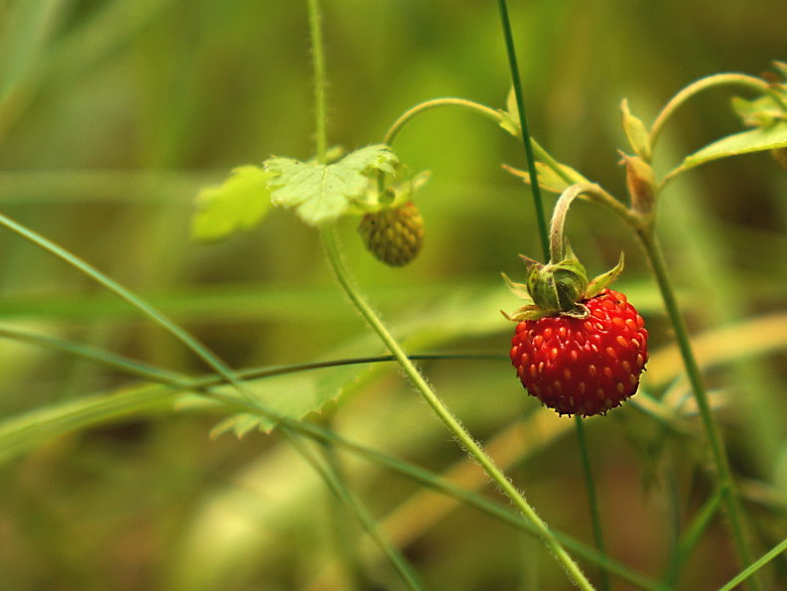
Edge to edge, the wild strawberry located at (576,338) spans 0.4 inches.
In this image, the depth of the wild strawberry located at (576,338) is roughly 4.1 inches.
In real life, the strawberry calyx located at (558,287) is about 0.4 inches long.
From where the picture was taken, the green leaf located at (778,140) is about 4.5 inches away.
